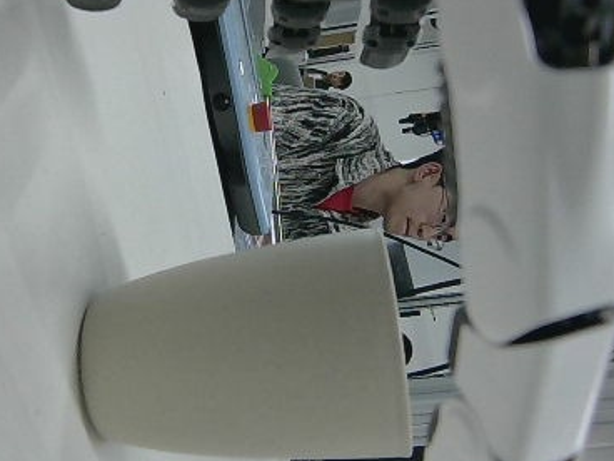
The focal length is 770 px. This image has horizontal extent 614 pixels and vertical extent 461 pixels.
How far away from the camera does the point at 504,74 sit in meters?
0.08

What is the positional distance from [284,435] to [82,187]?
113 mm

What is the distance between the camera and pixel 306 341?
0.784ft

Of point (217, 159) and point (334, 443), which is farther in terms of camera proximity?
point (217, 159)

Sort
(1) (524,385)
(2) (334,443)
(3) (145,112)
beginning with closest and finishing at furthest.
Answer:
(1) (524,385)
(2) (334,443)
(3) (145,112)

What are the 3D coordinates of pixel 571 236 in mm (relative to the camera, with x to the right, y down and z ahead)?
(28, 0, 85)

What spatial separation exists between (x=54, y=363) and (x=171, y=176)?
8.25 inches

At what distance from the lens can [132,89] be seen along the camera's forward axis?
366 mm

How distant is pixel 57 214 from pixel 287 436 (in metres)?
0.10

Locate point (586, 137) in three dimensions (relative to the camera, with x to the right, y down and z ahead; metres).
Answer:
(0.027, -0.009, 0.079)

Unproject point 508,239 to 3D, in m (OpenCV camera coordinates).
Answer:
(0.022, 0.001, 0.089)

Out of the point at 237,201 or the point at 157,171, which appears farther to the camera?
the point at 237,201

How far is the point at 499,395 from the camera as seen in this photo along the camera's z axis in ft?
0.34

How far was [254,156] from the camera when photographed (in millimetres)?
718

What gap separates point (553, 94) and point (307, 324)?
170 mm

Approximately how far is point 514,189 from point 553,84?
0.042 ft

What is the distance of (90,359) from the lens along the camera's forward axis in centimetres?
25.2

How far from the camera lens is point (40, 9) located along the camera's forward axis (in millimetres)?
254

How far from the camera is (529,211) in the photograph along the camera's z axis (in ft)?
0.28

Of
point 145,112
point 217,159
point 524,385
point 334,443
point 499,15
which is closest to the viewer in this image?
point 499,15

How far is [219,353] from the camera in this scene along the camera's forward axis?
0.24 meters

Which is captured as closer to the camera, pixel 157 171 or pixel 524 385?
pixel 524 385
